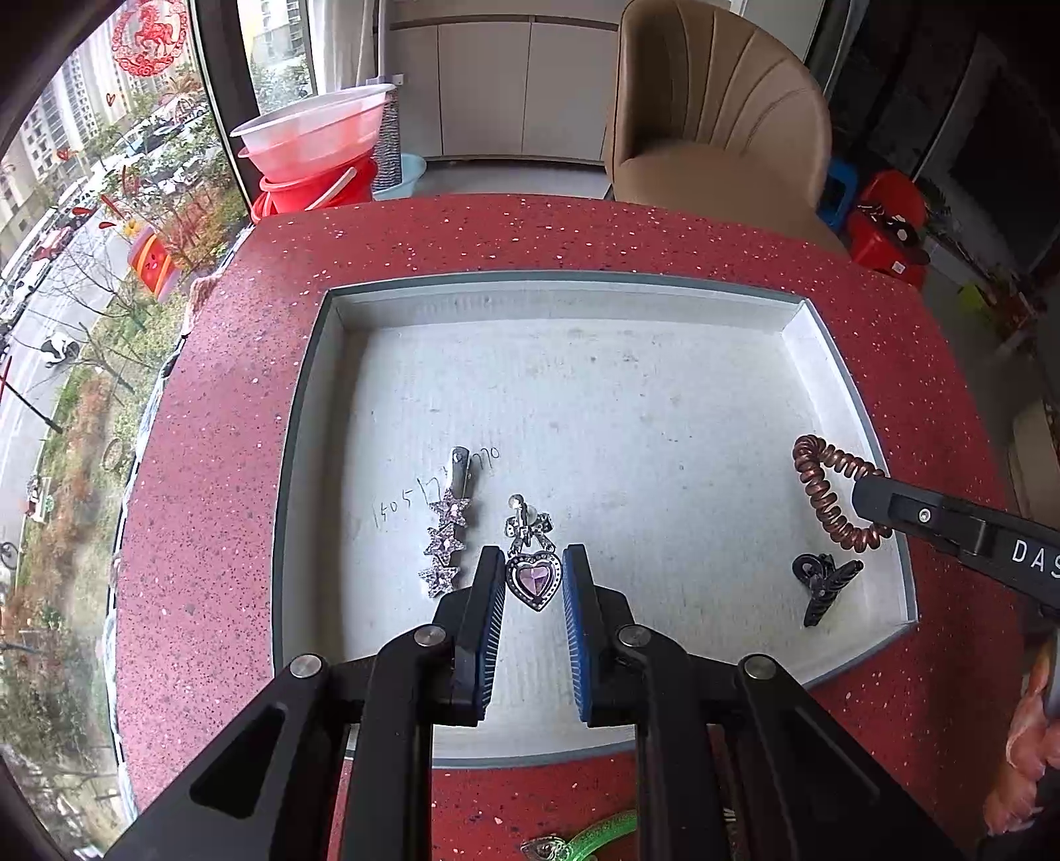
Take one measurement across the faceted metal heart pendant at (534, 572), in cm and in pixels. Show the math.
True size ≈ 1.8 cm
Edges: (516, 596), (550, 551)
Size in pixels = √((550 − 516)² + (596 − 551)²) = 56 px
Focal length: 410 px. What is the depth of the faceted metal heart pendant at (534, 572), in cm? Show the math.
Distance = focal length × true size ÷ size in pixels = 410 × 1.8 ÷ 56 = 13.2 cm
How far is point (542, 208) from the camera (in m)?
0.285
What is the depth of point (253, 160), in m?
0.563
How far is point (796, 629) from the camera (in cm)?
15.9
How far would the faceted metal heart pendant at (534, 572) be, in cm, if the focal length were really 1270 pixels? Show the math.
Distance = focal length × true size ÷ size in pixels = 1270 × 1.8 ÷ 56 = 40.8 cm
